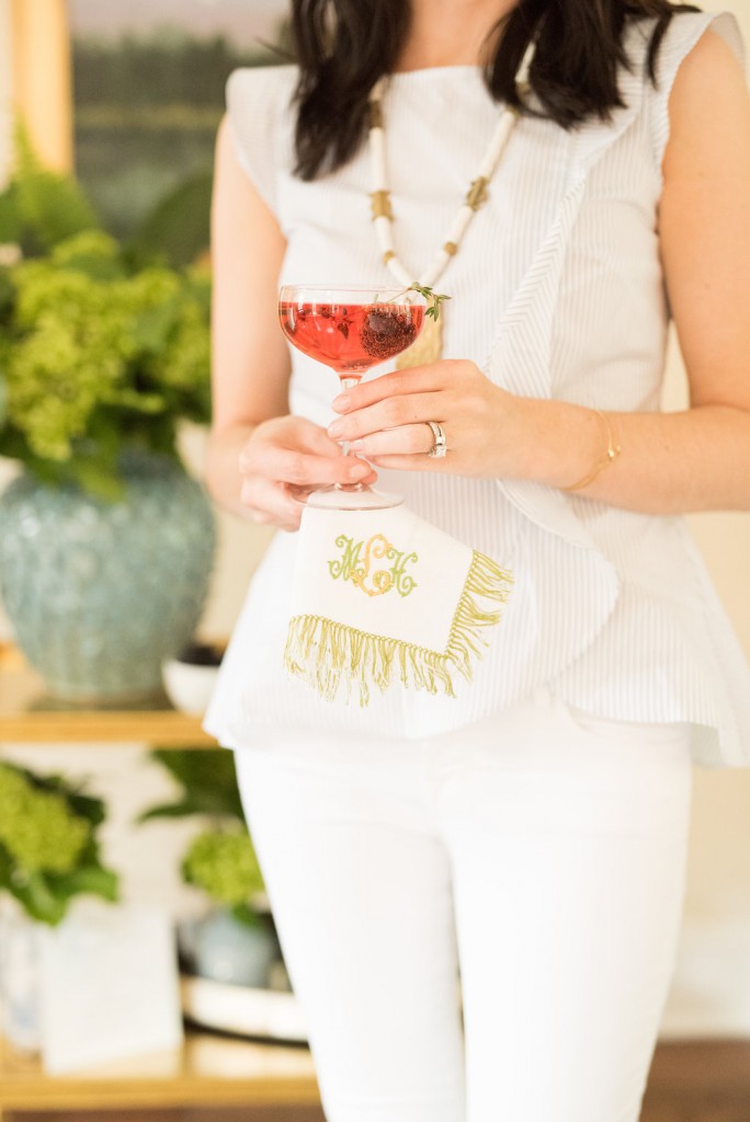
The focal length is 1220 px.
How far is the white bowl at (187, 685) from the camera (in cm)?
176.6
